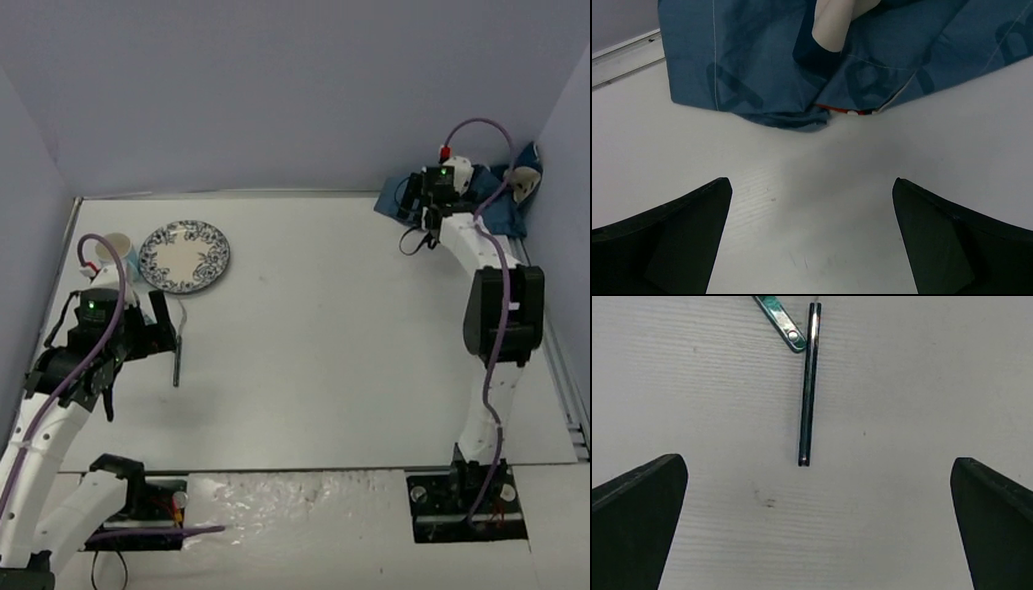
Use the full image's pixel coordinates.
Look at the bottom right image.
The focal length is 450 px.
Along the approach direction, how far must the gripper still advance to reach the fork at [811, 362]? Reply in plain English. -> Close to 15 centimetres.
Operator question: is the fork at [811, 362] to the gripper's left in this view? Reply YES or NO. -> YES.
